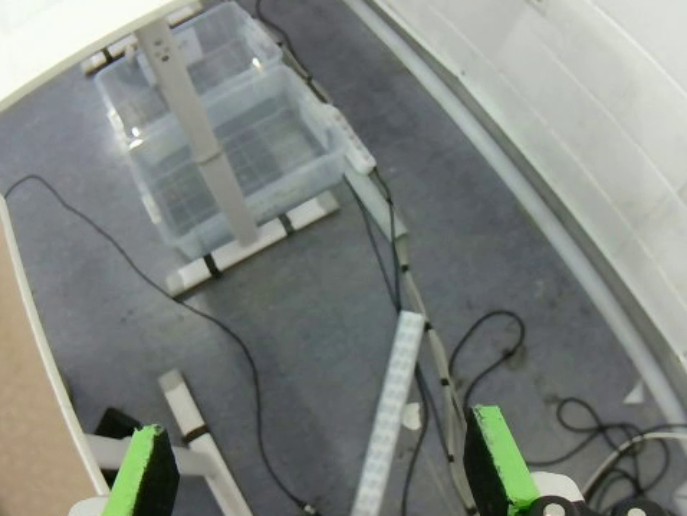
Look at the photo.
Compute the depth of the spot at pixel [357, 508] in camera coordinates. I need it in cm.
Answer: Approximately 109.8 cm.
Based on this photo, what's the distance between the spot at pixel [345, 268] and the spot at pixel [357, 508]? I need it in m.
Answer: That's roughly 0.594 m.
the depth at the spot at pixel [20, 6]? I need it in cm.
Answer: It's 58.7 cm away.
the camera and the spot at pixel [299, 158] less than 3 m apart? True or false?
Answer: true
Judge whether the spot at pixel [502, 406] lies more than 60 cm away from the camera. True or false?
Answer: true
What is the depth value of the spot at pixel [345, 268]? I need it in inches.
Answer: I'd estimate 52.8 in.
